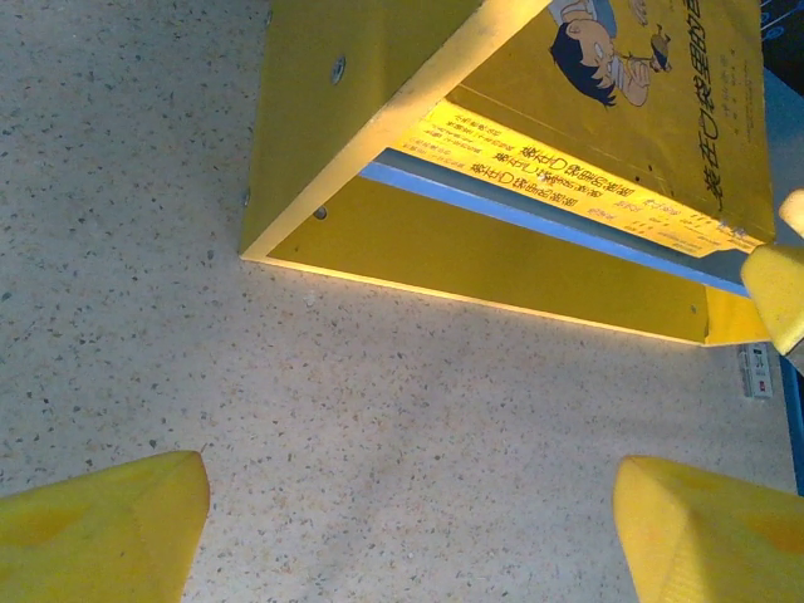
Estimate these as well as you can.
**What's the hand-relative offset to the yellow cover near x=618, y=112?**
0.080 metres to the right, 0.052 metres up and 0.134 metres forward in the hand's frame.

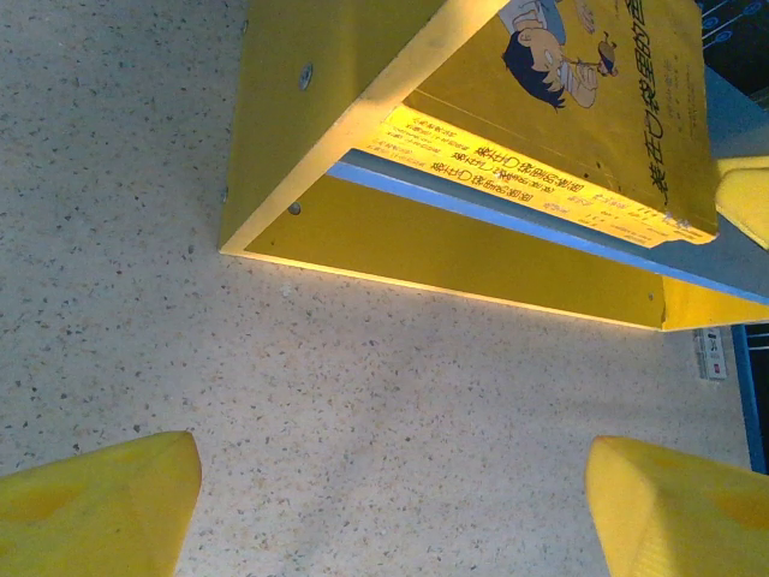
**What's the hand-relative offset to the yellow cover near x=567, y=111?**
0.073 metres to the right, 0.050 metres up and 0.140 metres forward in the hand's frame.

